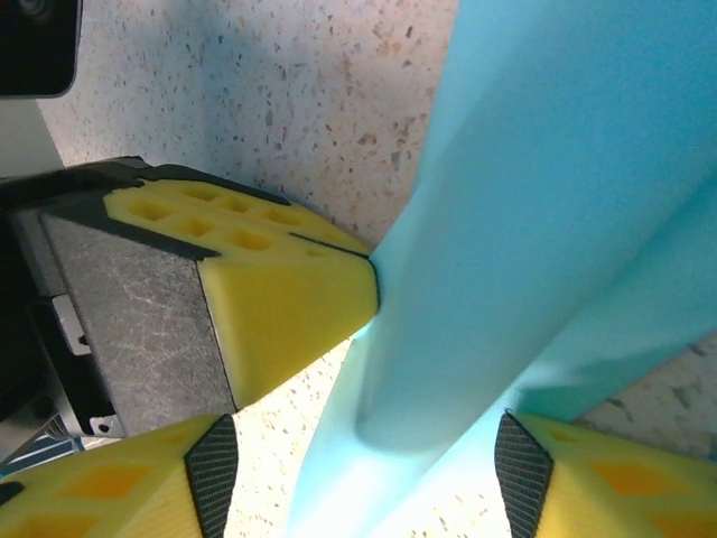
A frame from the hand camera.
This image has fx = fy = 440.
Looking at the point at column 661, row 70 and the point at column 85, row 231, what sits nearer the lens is the point at column 661, row 70.
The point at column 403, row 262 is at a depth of 9.6 centimetres.
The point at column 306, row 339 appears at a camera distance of 9.4 centimetres.
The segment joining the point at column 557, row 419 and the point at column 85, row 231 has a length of 9.9 centimetres.
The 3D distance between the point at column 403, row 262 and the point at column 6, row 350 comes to 9.1 centimetres.
